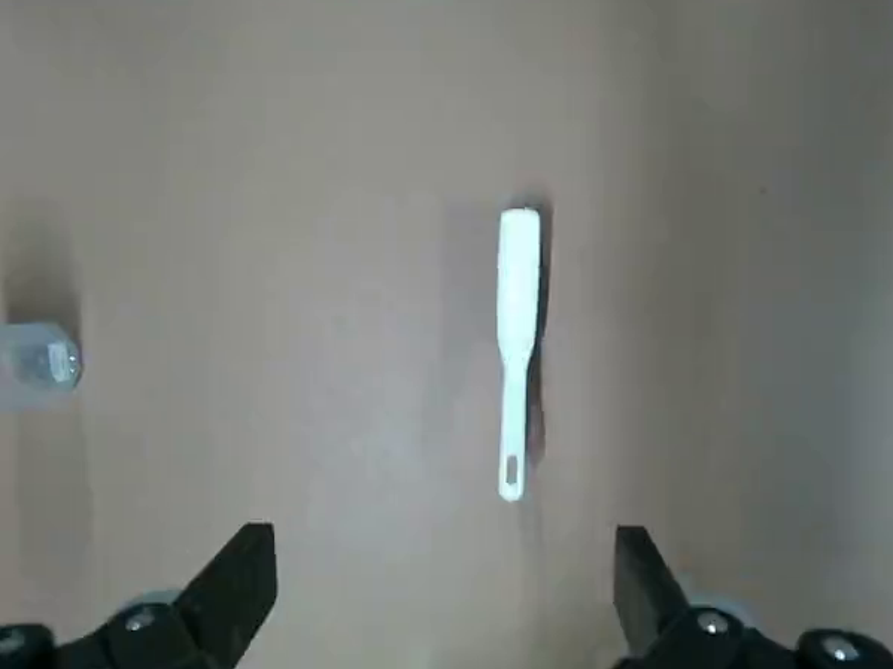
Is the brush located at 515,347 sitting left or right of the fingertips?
Right.
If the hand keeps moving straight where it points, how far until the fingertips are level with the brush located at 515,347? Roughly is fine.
41 cm.
